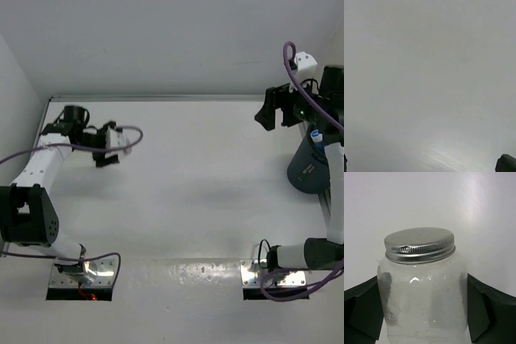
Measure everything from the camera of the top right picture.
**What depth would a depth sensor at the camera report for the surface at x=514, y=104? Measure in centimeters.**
52.7 cm

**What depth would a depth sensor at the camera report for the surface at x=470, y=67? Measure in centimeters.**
55.1 cm

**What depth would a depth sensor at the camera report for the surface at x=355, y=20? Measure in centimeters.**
58.9 cm

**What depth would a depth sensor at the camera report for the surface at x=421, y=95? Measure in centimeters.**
53.7 cm

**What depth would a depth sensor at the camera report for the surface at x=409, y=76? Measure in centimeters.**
54.9 cm

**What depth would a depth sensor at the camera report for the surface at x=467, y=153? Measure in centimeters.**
50.3 cm

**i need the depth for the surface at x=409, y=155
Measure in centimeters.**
50.5 cm

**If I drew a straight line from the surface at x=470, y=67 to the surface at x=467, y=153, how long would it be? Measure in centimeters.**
16.7 cm

